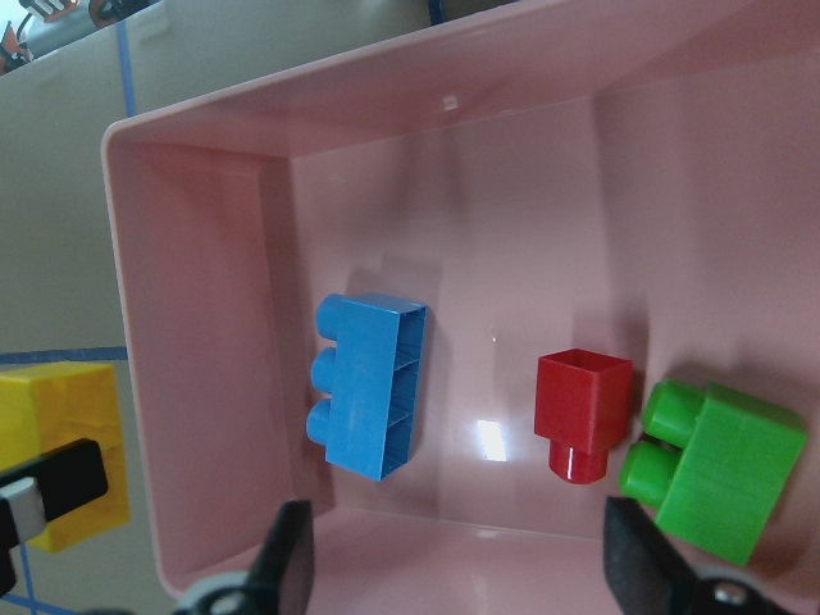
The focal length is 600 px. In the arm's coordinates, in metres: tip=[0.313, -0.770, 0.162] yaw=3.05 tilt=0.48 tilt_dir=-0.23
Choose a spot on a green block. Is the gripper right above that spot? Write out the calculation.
Green block: pixel (713, 490)
Where the gripper would land: (567, 420)
Offset right in the picture ≈ 0.060 m
Offset up in the picture ≈ -0.025 m
Picture right, in the arm's axes = (cos(yaw), sin(yaw)) = (cos(3.05), sin(3.05)) = (-0.996, 0.091)
Picture up, in the arm's axes = (-sin(yaw), cos(yaw)) = (-0.091, -0.996)
Move = offset right * picture right + offset up * picture up = 0.060 * (-0.996, 0.091) + (-0.025) * (-0.091, -0.996) = (-0.057, 0.030) m
Goal = tip + move = (0.313, -0.770) + (-0.057, 0.030) = (0.256, -0.740) m
Length of the move = sqrt((-0.057)^2 + 0.030^2) = 0.064 m
Lined up (within 0.02 m)? 0.064 >= 0.02, so no
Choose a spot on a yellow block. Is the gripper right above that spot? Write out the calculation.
Yellow block: pixel (55, 404)
Where the gripper would land: (567, 420)
Offset right in the picture ≈ -0.182 m
Offset up in the picture ≈ 0.017 m
Picture right, in the arm's axes = (cos(yaw), sin(yaw)) = (cos(3.05), sin(3.05)) = (-0.996, 0.091)
Picture up, in the arm's axes = (-sin(yaw), cos(yaw)) = (-0.091, -0.996)
Move = offset right * picture right + offset up * picture up = -0.182 * (-0.996, 0.091) + 0.017 * (-0.091, -0.996) = (0.180, -0.033) m
Goal = tip + move = (0.313, -0.770) + (0.180, -0.033) = (0.493, -0.803) m
Length of the move = sqrt(0.180^2 + (-0.033)^2) = 0.183 m
Lined up (within 0.02 m)? 0.183 >= 0.02, so no
